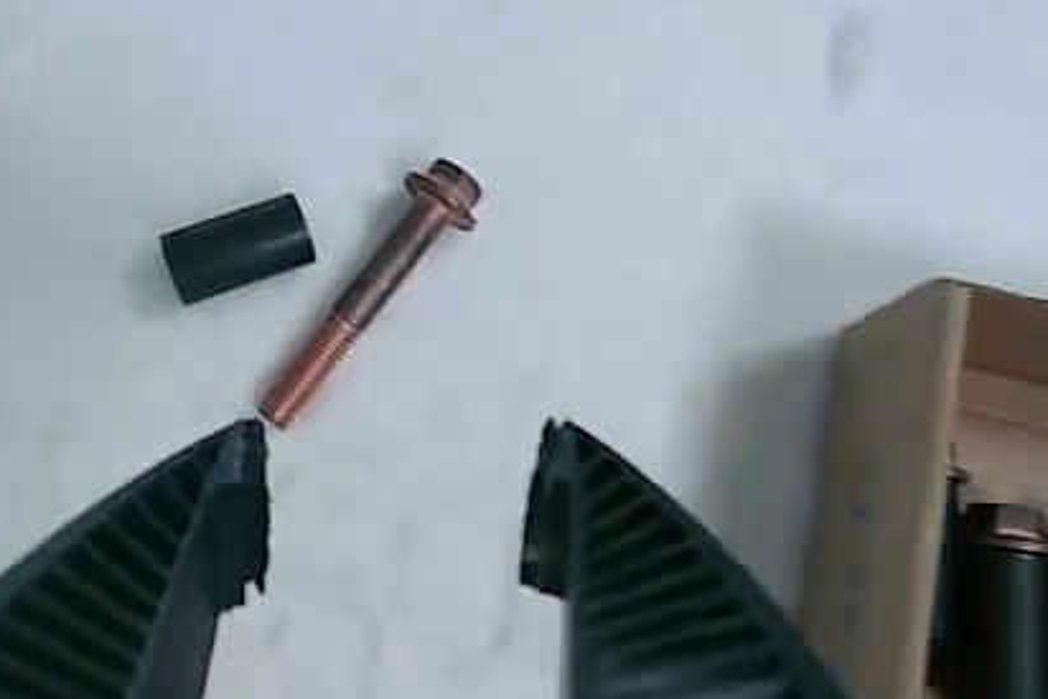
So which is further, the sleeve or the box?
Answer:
The sleeve, I'd say.
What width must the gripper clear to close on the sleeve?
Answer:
The sleeve: about 1.7 cm.
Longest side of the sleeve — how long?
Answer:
Around 3.4 cm, longest side.
